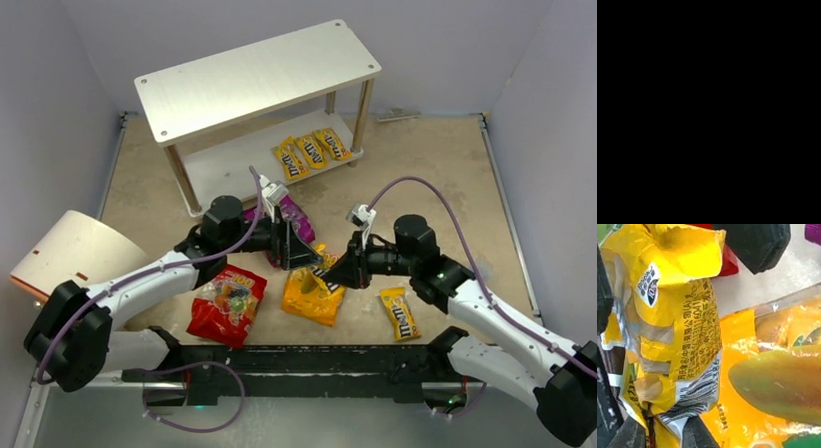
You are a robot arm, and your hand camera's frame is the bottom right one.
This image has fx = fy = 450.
Looking at the surface at <645, 333> and the surface at <778, 374>, the one further back is the surface at <778, 374>.
The camera's distance to the yellow packet at <670, 317> comes out to 10.4cm.
The surface at <754, 291> lies at roughly 33.1cm from the camera.
The surface at <801, 368> is at a depth of 23.4cm.
The surface at <812, 294> appears at a camera distance of 25.0cm.
